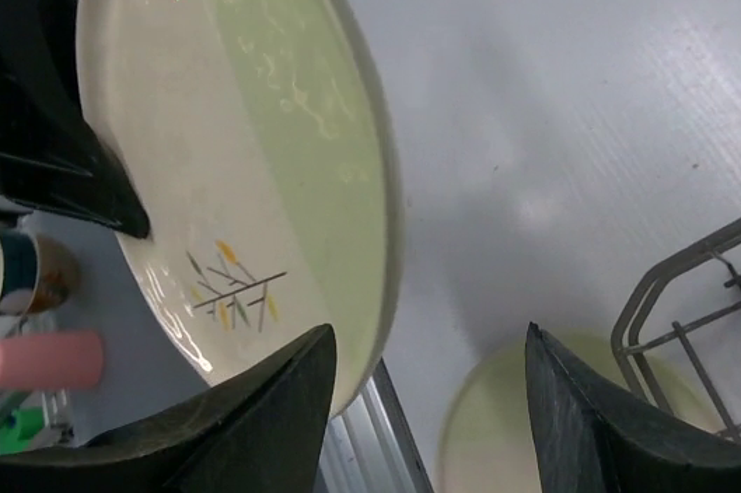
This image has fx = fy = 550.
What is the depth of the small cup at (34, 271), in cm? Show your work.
Actual span ~ 10.2 cm
Edges: (34, 235), (34, 313)
Apparent span = 313 - 235 = 78 px
Depth = focal length * actual span / apparent span = 550 * 10.2 / 78 = 71.9 cm
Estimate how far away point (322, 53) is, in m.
0.149
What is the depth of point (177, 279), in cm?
26.7
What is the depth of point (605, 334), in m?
0.370
